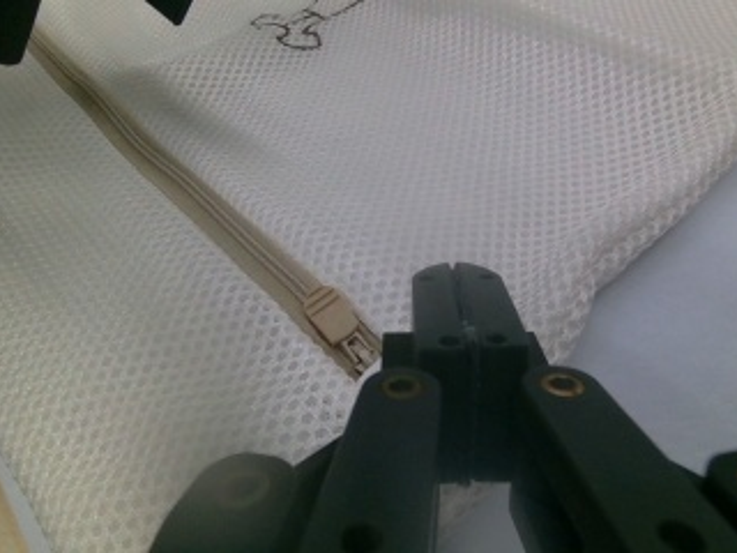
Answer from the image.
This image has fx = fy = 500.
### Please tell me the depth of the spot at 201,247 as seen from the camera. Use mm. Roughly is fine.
161 mm

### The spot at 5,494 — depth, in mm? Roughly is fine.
159 mm

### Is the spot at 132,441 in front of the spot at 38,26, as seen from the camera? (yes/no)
Yes

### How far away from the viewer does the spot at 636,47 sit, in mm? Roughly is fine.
186 mm

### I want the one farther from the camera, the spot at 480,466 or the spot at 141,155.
The spot at 141,155

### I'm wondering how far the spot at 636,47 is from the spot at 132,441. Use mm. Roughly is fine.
211 mm

